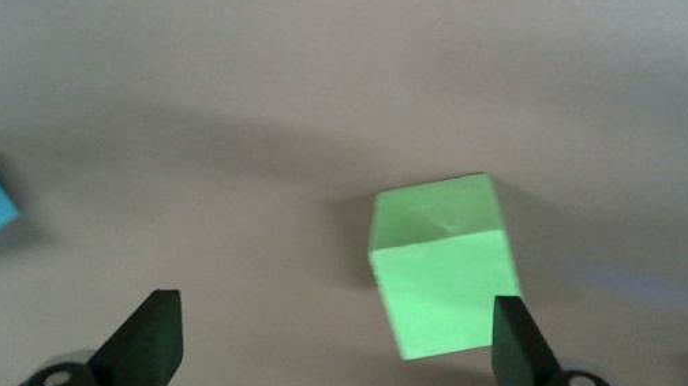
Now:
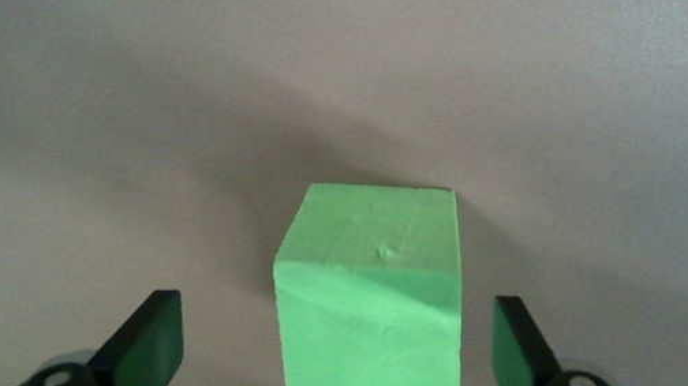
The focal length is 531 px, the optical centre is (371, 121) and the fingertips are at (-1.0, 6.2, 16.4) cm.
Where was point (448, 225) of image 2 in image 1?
[487, 198]
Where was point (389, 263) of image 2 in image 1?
[450, 234]
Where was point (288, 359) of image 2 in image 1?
[395, 320]
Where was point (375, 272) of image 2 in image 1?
[441, 243]
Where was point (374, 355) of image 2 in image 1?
[456, 303]
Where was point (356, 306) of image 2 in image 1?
[434, 270]
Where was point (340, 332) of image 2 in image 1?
[427, 291]
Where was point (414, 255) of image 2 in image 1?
[467, 225]
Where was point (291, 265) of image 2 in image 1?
[381, 252]
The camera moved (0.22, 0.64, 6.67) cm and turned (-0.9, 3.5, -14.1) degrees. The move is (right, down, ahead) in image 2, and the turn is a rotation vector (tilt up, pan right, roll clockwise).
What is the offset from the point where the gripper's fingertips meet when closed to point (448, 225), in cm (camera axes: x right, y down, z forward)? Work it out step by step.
Same point in image 1: (487, 198)
Lens distortion: small
Corrected for the turn = (487, 198) rotated by (0.9, -3.5, 14.1) degrees = (433, 210)
Shift in x = 433 − 448 = -15 px
Pixels from centre = 433 − 371 = 62 px
Depth = (focal length × move right − pixels from centre × move ahead) / shift = (531 × 0.22 − 62 × 6.67) / (-15) = (116.82 − 413.54) / (-15) = -296.72 / (-15) = 19.8 cm
Right of the camera = (x − centre x) × depth / focal length = (448 − 371) × 19.8 / 531 = 2.9 cm
Down from the camera = (y − centre y) × depth / focal length = (225 − 121) × 19.8 / 531 = 3.9 cm
From the fingertips = (right, down, depth) − fingertips = (2.9, 3.9, 19.8) − (-1.0, 6.2, 16.4) = (3.9, -2.3, 3.4) cm
Would closing now pinch that exact spot? no
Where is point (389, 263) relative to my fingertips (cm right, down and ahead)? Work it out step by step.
Same point in image 1: (450, 234)
Lens distortion: small
Corrected for the turn = (450, 234) rotated by (0.9, -3.5, 14.1) degrees = (389, 237)
Shift in y = 237 − 263 = -26 px
Pixels from centre = 237 − 121 = 116 px
Depth = (focal length × move down − pixels from centre × move ahead) / shift = (531 × 0.64 − 116 × 6.67) / (-26) = (339.84 − 773.72) / (-26) = -433.88 / (-26) = 16.7 cm
Right of the camera = (x − centre x) × depth / focal length = (389 − 371) × 16.7 / 531 = 0.6 cm
Down from the camera = (y − centre y) × depth / focal length = (263 − 121) × 16.7 / 531 = 4.5 cm
From the fingertips = (right, down, depth) − fingertips = (0.6, 4.5, 16.7) − (-1.0, 6.2, 16.4) = (1.6, -1.7, 0.3) cm
Would closing now pinch that exact spot? maybe
